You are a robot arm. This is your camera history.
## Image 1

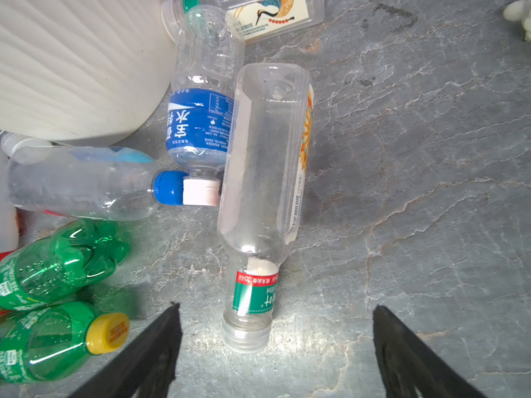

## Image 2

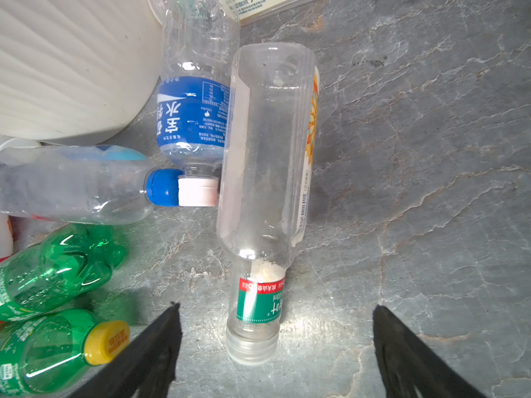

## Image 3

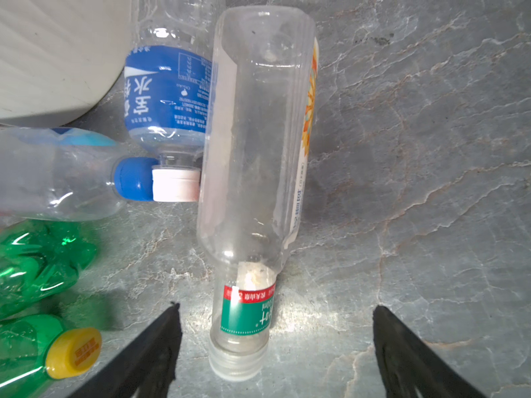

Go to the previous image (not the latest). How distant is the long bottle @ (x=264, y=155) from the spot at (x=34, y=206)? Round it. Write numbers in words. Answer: Twenty-one centimetres.
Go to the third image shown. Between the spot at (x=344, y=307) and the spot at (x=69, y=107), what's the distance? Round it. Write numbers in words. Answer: Twenty-eight centimetres.
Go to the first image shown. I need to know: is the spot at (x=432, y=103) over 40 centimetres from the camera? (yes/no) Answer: No.
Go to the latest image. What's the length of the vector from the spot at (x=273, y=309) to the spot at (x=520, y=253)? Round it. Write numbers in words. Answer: Eighteen centimetres.
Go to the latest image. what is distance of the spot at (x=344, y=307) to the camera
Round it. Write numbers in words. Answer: Seventeen centimetres.
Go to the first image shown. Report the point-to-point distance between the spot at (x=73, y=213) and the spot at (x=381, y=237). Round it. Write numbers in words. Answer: Twenty-eight centimetres.
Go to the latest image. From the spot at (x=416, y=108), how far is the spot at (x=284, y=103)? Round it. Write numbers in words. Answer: Eleven centimetres.
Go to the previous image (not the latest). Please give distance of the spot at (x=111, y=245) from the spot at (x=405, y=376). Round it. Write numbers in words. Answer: Twenty-five centimetres.
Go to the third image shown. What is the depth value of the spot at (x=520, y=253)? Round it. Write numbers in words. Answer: Fourteen centimetres.
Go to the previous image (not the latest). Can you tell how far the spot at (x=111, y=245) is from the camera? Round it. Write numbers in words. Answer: Twenty-two centimetres.
